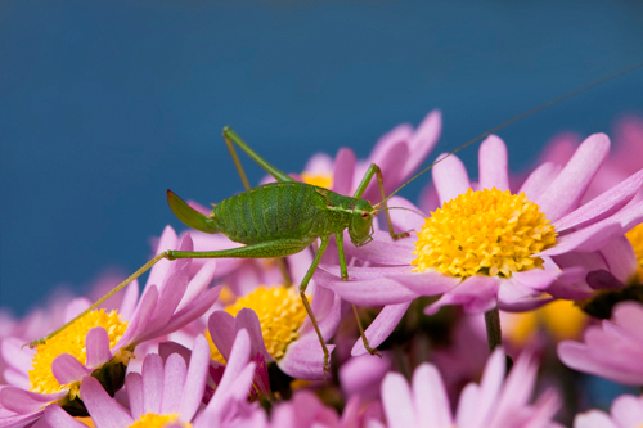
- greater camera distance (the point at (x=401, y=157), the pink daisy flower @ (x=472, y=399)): the point at (x=401, y=157)
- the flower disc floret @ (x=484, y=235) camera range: 8.5cm
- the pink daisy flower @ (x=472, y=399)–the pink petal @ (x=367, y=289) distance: 1.4cm
